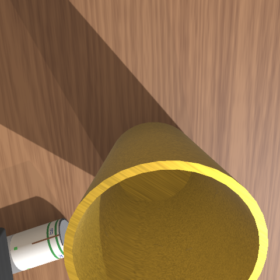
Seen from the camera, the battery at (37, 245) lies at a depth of 18 cm.
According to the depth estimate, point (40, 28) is 16 cm from the camera.
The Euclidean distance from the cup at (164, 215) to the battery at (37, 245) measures 7 cm.
